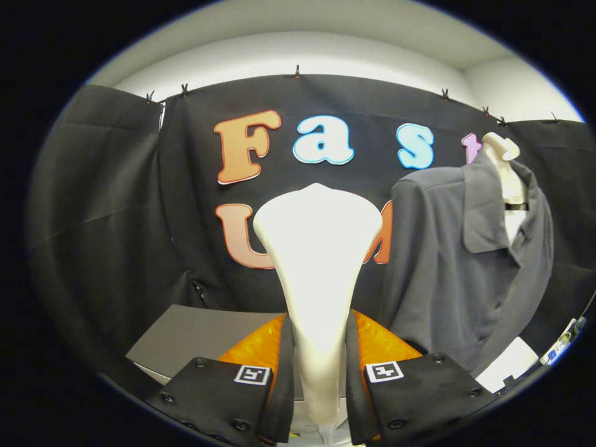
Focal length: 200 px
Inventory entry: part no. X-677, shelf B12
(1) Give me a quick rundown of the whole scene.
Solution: A gripper with black and orange jaws holds a white object that is wide at the top and narrower lower down. A grey collared garment hangs on the right, and a flat grey surface sits at the lower left. Behind them, large colourful letters are fixed to a black curtain clipped up in front of a white wall.
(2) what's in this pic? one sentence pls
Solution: A fisheye gripper view of a smooth white object held between the jaws, with a grey collared garment hanging on the right and colourful letters on a black curtain behind.
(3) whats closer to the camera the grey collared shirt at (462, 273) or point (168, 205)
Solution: the grey collared shirt at (462, 273)
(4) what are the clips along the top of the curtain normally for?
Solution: Holding fabric in place
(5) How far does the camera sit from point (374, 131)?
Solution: 0.765 metres
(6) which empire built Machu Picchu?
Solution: The Inca Empire built Machu Picchu.
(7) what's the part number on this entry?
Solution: X-677
